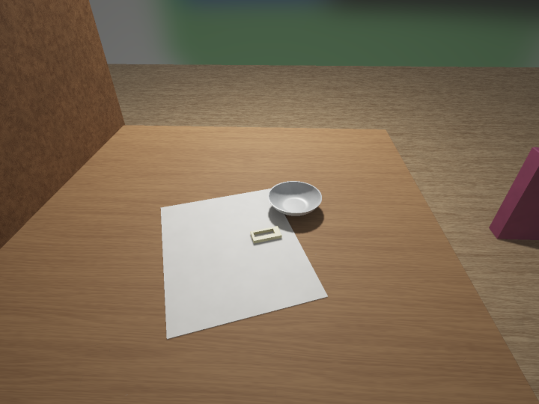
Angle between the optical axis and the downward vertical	53°
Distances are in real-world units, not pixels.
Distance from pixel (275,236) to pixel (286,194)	16.5 centimetres
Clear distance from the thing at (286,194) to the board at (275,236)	3.7 centimetres
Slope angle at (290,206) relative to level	0°
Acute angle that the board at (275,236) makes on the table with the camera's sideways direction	16°
